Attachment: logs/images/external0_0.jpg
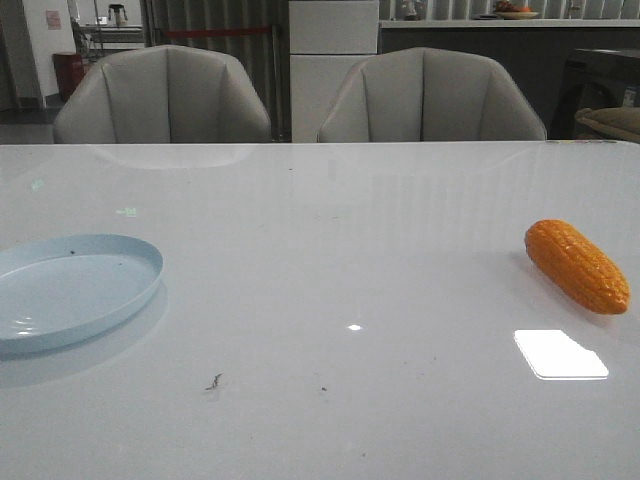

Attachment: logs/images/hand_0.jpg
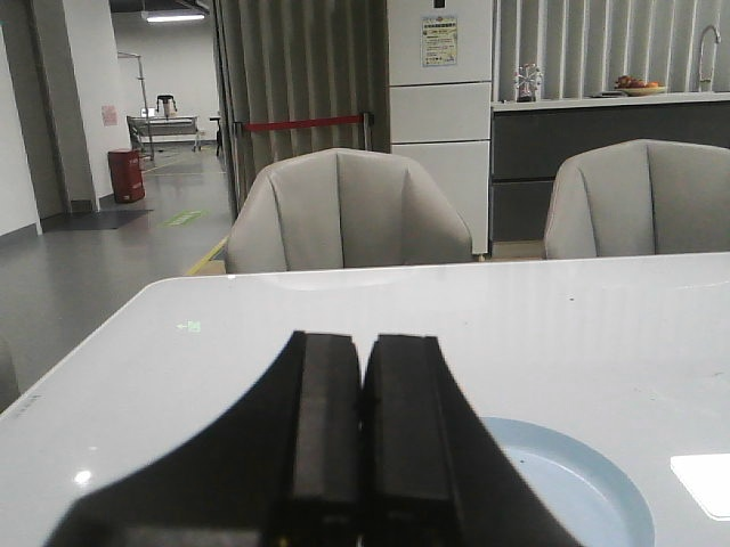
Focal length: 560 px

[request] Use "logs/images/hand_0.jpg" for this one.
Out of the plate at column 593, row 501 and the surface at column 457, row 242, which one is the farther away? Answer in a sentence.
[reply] From the camera's viewpoint, the farther of the plate at column 593, row 501 and the surface at column 457, row 242 is the surface at column 457, row 242.
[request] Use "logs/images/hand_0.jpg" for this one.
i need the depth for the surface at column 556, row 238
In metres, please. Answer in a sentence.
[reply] The estimated depth of the surface at column 556, row 238 from the camera is 1.013 m.
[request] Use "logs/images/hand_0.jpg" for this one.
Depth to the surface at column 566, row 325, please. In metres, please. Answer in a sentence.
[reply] Seen from the camera, the surface at column 566, row 325 lies at a depth of 0.667 m.
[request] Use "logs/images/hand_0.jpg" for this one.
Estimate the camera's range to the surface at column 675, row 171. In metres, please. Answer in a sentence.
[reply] The camera's distance to the surface at column 675, row 171 comes out to 1.090 m.
